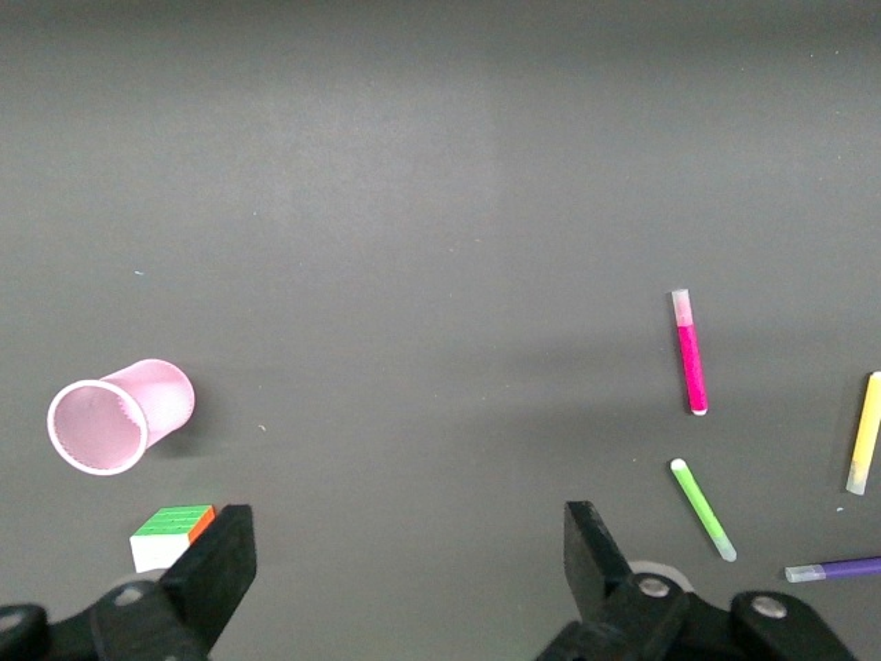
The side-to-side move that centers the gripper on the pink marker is 25 cm right.
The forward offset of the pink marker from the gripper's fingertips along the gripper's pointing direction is 37 cm.
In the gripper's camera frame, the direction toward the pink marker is up.
